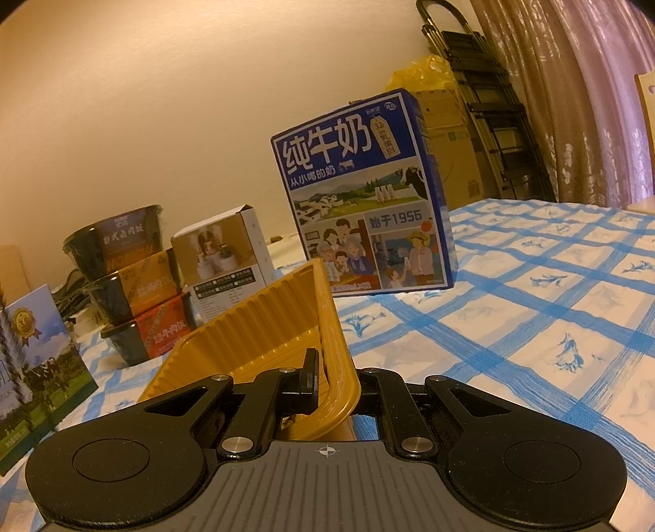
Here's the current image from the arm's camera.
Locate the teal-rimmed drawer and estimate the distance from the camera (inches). I can't spot any teal-rimmed drawer.
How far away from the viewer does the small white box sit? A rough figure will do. 19 inches or so.
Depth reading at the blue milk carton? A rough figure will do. Its depth is about 17 inches.
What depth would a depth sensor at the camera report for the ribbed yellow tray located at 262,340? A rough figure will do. 13 inches from the camera.
